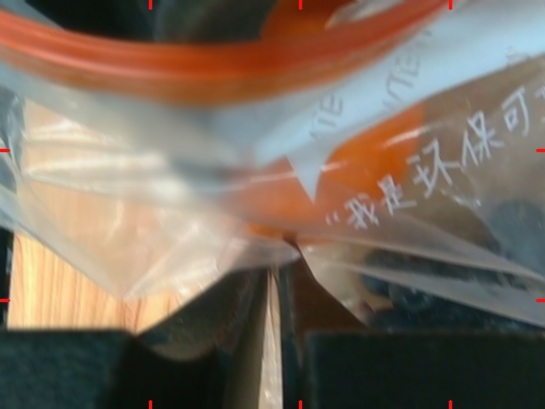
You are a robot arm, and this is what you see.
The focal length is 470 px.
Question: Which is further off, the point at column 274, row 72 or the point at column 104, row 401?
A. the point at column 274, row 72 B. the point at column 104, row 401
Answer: A

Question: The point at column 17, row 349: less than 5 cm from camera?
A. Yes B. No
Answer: A

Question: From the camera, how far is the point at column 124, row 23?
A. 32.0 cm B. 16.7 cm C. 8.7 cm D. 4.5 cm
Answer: C

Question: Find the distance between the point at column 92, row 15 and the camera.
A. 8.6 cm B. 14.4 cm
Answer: A

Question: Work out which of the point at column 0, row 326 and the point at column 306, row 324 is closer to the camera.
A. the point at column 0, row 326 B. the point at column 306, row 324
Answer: B

